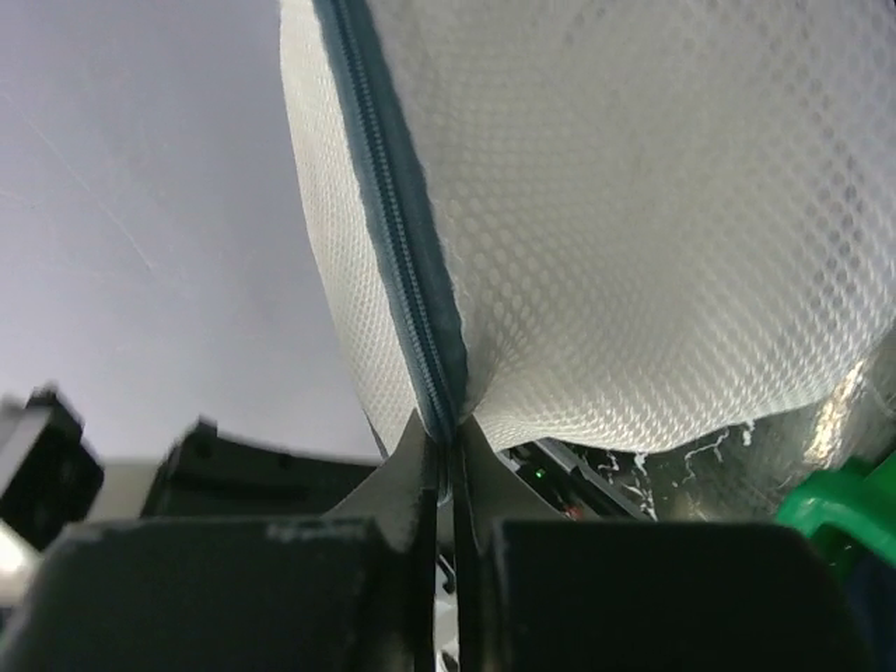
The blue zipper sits 4.3cm from the gripper's fingertips.
